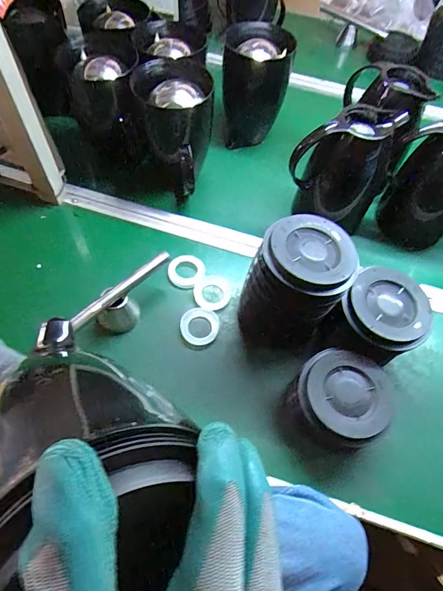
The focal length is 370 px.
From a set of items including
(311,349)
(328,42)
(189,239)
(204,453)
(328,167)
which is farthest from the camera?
(328,42)

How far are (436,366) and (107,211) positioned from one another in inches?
23.97

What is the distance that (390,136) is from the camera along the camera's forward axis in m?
0.556

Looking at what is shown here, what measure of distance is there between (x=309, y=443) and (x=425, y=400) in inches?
7.24

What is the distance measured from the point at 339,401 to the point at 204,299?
25.1 centimetres

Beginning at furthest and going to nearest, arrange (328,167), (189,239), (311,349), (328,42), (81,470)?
(328,42) → (189,239) → (328,167) → (311,349) → (81,470)

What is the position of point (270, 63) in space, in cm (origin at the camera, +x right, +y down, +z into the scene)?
(8.9, -42.2, 67.8)

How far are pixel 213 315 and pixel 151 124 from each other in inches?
13.07

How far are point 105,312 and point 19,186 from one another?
351mm

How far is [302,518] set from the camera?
40.8cm

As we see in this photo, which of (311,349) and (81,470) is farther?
(311,349)

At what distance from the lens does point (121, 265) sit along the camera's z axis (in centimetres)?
67.2

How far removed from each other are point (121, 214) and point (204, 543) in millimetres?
634

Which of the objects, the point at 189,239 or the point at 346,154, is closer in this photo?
the point at 346,154

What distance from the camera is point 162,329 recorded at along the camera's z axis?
0.557 m

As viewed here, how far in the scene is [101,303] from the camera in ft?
1.671

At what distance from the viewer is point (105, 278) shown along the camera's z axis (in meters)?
0.675

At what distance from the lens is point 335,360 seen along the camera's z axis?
49.3cm

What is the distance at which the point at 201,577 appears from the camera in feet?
0.399

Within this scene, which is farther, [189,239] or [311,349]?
[189,239]

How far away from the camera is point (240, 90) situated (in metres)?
0.708

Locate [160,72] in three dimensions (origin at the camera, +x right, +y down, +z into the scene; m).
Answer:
(-0.101, -0.368, 0.615)

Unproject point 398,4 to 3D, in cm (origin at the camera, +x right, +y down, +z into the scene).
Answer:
(69.1, -113.7, 145.5)
